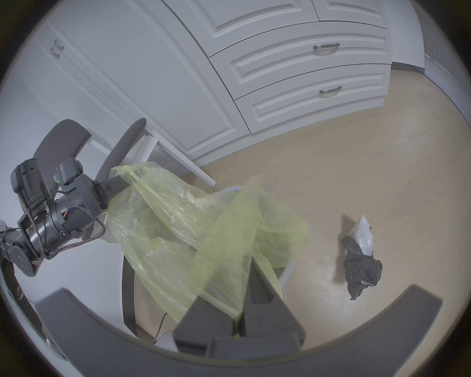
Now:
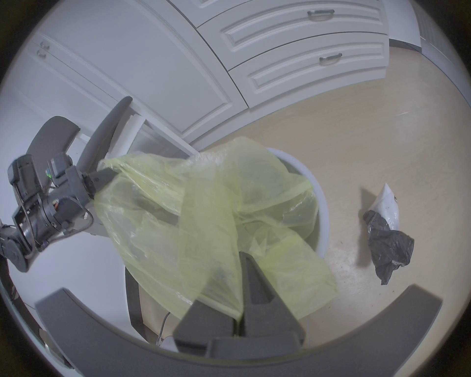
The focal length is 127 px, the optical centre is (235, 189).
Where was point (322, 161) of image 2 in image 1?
[311, 189]
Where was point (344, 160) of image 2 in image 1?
[330, 189]
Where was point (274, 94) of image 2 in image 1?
[274, 122]
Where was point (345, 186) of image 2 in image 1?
[328, 213]
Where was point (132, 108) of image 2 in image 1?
[146, 129]
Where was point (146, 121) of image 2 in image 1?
[157, 142]
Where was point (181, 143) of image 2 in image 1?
[185, 161]
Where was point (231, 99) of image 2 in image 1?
[235, 124]
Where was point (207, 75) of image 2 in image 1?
[215, 102]
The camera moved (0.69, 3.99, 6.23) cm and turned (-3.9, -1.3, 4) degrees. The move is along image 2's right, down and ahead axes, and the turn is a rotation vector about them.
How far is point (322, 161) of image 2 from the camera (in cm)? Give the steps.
Match in image 1: (311, 189)
Lens distortion: too large to triangulate
Depth by eye ≈ 34.8 cm
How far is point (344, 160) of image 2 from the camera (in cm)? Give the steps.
Match in image 1: (330, 189)
Lens distortion: too large to triangulate
Depth by eye ≈ 31.2 cm
